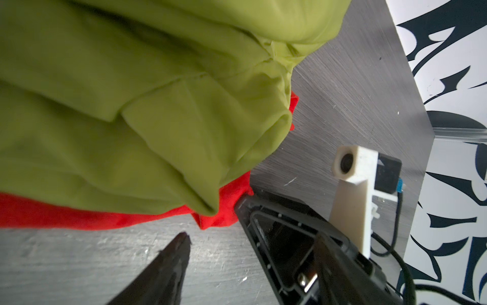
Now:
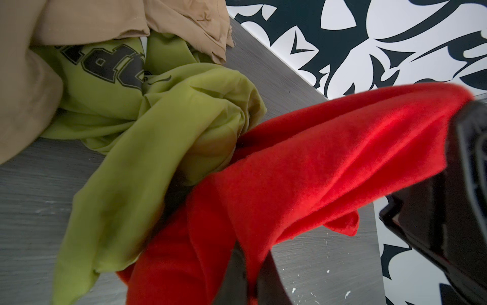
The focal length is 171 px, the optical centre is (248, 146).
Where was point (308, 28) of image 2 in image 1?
out of view
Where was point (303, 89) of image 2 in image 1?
[395, 57]
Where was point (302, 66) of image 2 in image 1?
[409, 20]
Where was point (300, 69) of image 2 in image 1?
[403, 24]
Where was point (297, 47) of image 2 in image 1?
out of view
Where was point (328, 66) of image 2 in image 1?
[450, 30]
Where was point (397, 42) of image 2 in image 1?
out of view
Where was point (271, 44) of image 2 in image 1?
out of view
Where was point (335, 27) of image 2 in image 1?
out of view
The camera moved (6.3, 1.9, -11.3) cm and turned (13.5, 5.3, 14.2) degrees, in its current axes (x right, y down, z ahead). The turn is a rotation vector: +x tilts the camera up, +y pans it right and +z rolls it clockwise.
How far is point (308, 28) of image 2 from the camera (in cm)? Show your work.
In image 1: out of view, so can't triangulate
Depth by eye: about 44.1 cm
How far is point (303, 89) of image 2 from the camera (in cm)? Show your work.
In image 1: (395, 57)
Lens distortion: small, but non-square pixels can throw off triangulation
Depth by eye: about 53.5 cm
